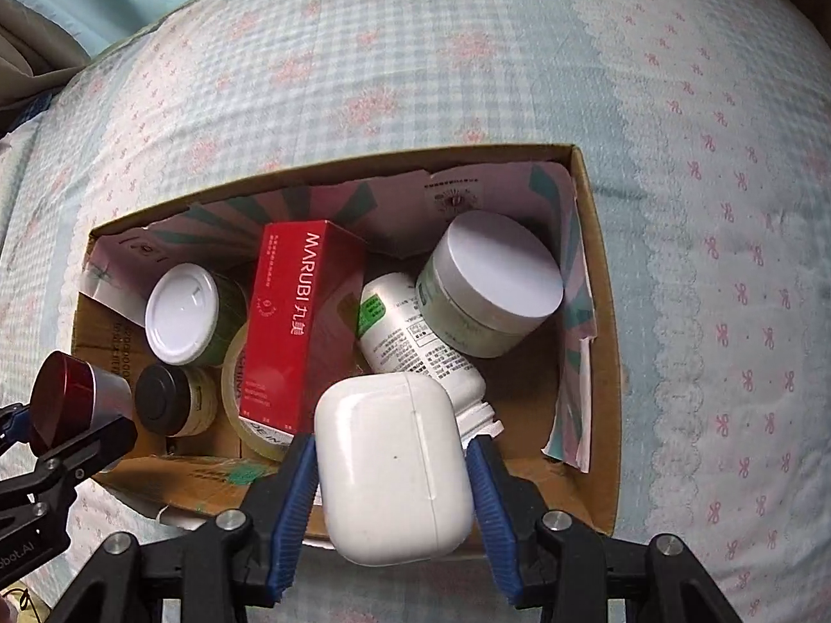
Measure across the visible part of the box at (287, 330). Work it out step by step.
Actual span ≈ 5.5 cm
Opposite edges: (249, 326), (353, 338)
Span in pixels = √((353 - 249)² + (338 - 326)²) = 105 px
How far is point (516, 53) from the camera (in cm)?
25.0
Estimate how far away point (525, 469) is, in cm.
19.8
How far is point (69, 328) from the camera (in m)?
0.352
